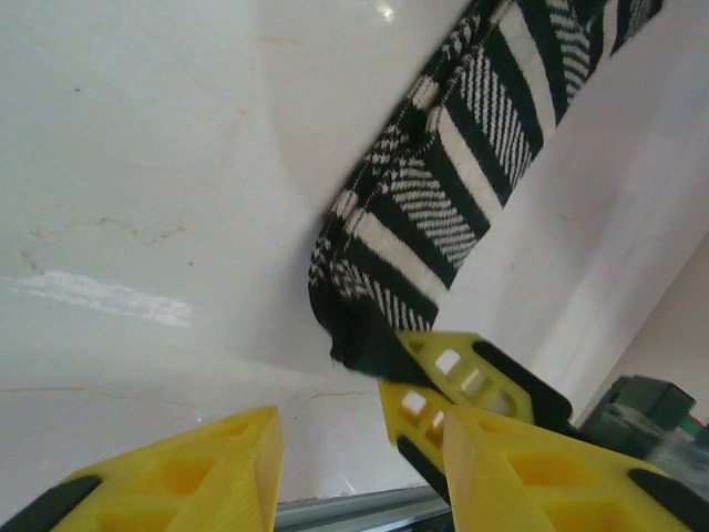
Depth of point (309, 16) from the viewer? Answer in a sentence.
=> Relative to the camera, point (309, 16) sits at a depth of 11.6 cm.
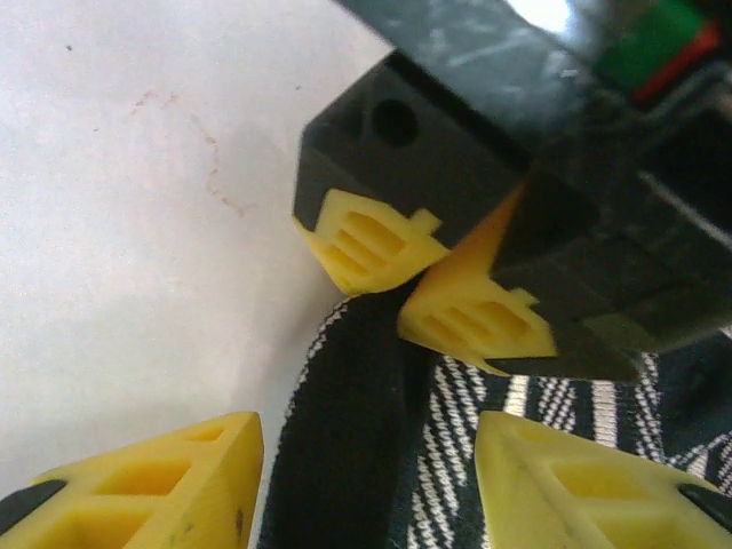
Depth of point (386, 190) from the viewer? Answer in a sentence.
=> Relative to the camera, point (386, 190) sits at a depth of 6.2 cm.
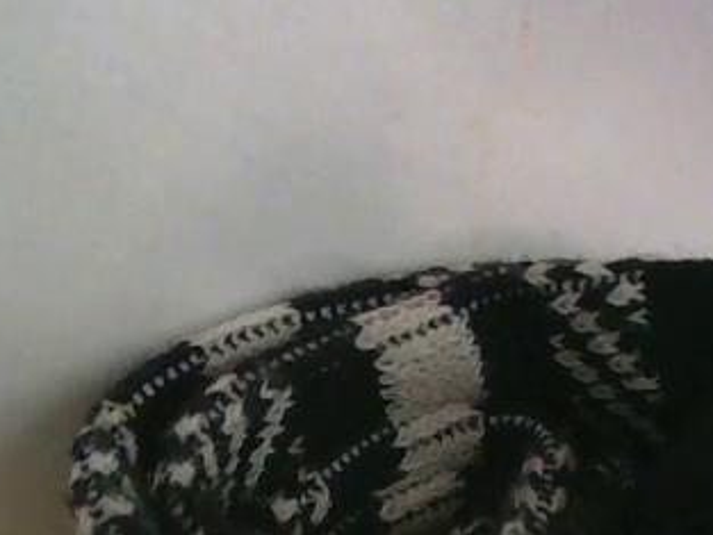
Depth of point (358, 42) from the viewer? Answer in a sentence.
=> Relative to the camera, point (358, 42) sits at a depth of 8.4 cm.
